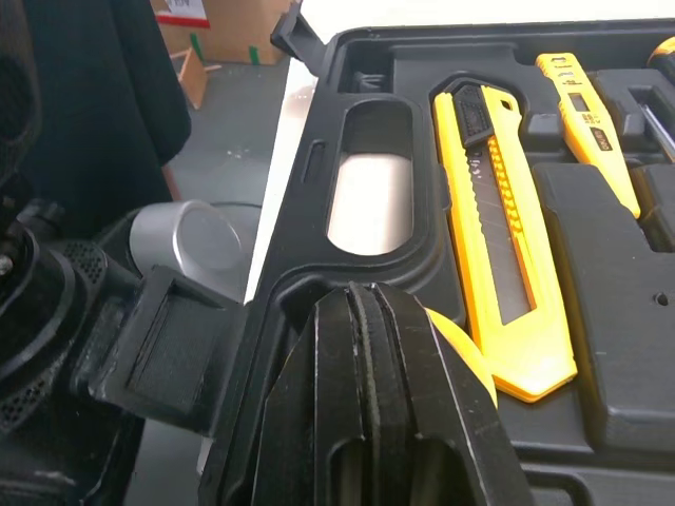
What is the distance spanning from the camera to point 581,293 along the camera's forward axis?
0.107 metres

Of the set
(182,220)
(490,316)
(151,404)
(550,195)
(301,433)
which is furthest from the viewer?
(182,220)

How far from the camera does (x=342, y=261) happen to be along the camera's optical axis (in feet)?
0.378

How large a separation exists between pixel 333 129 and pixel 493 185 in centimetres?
6.2

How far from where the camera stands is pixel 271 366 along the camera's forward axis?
0.095 m

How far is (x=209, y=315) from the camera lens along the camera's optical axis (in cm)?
9.7

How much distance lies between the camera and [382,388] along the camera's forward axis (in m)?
0.061

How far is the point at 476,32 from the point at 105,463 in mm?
289

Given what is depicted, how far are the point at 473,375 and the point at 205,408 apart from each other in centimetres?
5.4

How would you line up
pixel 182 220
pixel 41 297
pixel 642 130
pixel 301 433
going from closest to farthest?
pixel 301 433, pixel 642 130, pixel 41 297, pixel 182 220

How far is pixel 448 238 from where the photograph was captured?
0.126 m

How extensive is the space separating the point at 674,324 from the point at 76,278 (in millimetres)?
242

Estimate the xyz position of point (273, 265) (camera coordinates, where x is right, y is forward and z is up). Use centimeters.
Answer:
(-1.7, 11.4, -0.3)

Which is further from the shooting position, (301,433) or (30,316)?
(30,316)

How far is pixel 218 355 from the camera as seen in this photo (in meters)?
0.093

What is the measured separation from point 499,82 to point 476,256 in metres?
0.105

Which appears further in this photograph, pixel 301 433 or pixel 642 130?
pixel 642 130

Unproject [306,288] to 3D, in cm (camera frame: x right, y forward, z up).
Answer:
(-0.8, 11.2, -0.9)

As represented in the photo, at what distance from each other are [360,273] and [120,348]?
0.198 ft

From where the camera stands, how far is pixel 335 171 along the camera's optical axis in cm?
14.2

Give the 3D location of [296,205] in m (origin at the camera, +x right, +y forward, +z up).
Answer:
(-0.012, 0.132, 0.015)

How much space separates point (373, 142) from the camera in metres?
0.174

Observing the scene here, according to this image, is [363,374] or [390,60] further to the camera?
[390,60]
